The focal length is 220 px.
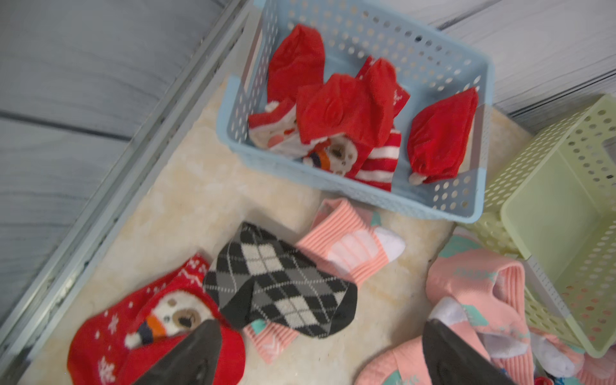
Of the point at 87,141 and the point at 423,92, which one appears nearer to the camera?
the point at 87,141

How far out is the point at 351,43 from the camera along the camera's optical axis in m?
0.297

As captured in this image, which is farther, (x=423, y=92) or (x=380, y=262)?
(x=423, y=92)

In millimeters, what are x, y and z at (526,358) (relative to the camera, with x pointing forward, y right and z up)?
(260, 256, -174)

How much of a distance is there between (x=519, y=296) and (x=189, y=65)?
530 millimetres

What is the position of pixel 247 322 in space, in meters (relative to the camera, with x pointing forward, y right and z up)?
(0.229, -0.072, -0.118)

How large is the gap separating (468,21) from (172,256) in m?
0.503

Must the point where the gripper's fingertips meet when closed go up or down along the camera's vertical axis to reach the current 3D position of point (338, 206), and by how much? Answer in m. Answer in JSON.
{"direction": "up", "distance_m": 0.048}

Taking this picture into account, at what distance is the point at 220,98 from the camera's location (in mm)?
285

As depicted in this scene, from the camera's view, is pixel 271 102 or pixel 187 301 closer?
pixel 187 301

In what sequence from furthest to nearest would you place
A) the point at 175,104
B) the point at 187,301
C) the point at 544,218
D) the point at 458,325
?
the point at 544,218, the point at 175,104, the point at 458,325, the point at 187,301

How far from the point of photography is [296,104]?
25.4cm

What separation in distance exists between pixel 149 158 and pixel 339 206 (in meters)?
0.245

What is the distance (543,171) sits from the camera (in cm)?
37.5

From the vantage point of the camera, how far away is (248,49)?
0.214 meters

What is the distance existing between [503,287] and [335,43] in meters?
0.365

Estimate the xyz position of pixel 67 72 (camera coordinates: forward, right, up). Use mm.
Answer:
(201, -230, 115)

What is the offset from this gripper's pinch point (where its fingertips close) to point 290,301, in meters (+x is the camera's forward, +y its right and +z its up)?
(0.144, -0.028, -0.050)

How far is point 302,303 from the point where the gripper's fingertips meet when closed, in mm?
154

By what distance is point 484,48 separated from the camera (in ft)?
1.109

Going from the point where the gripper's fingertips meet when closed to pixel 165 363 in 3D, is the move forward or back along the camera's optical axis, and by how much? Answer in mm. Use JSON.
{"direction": "back", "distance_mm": 29}

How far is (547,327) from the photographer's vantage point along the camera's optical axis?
282 millimetres

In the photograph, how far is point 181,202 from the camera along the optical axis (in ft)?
0.847

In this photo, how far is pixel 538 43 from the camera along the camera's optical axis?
1.001 feet

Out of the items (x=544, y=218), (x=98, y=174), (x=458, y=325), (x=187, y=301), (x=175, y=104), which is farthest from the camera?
(x=544, y=218)

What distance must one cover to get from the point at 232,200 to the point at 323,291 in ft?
0.494

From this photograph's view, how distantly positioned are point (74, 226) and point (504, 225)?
49.6cm
